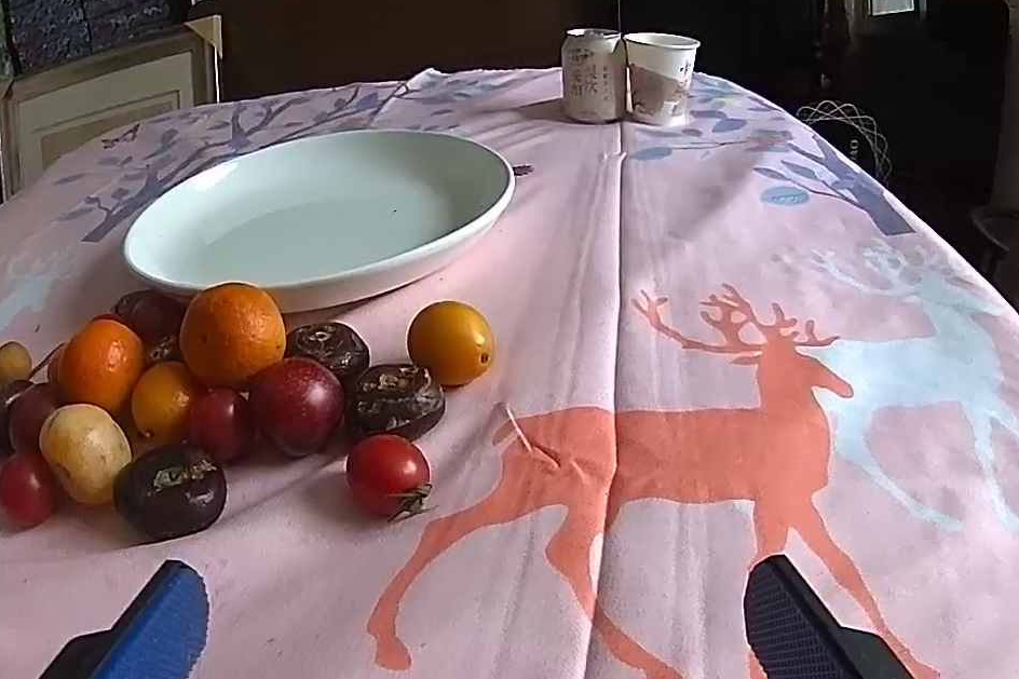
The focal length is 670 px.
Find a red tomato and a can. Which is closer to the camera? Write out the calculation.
Red tomato: pixel (386, 467), depth ≈ 23.0 cm
Can: pixel (596, 87), depth ≈ 59.9 cm
Compare the depths: 23.0 < 59.9
Closer to the camera: red tomato
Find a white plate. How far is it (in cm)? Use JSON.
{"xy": [333, 218], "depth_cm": 44.6}
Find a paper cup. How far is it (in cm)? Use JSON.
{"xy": [663, 63], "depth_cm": 56.0}
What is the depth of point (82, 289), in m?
0.414
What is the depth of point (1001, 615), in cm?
16.3
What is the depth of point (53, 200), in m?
0.576
